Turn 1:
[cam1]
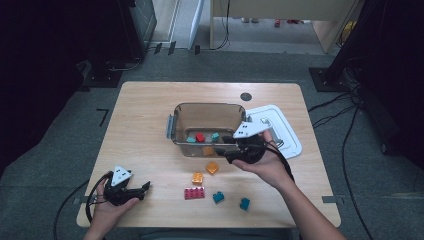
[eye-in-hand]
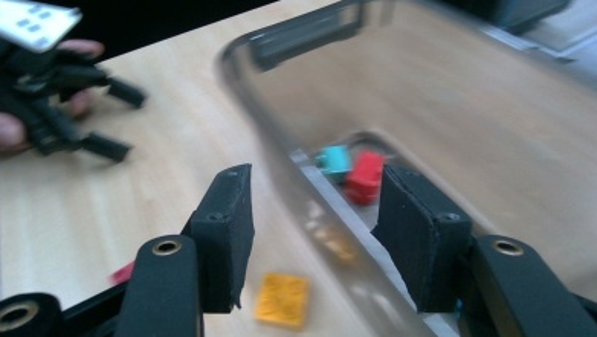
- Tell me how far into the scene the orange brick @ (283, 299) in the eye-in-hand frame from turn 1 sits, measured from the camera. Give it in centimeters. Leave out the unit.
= 21.9
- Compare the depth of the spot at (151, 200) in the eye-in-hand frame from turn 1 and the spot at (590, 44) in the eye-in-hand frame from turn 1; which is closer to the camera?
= spot at (151, 200) in the eye-in-hand frame from turn 1
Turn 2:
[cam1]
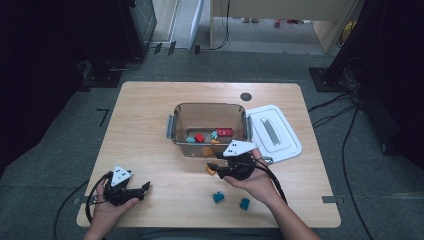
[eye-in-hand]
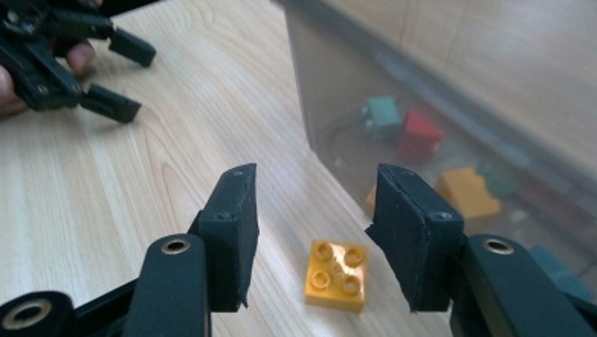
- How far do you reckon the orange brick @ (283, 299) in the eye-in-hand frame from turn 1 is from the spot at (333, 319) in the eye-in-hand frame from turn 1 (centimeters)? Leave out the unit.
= 4.0
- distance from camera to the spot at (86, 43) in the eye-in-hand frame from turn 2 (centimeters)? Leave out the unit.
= 29.9
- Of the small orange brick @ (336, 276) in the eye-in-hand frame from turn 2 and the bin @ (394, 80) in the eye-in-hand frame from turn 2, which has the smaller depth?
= bin
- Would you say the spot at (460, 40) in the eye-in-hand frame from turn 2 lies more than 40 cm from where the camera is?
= No
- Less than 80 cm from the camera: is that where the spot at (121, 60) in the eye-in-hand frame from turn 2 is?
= Yes
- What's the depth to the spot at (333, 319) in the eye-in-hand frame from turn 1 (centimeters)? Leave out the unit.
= 22.9
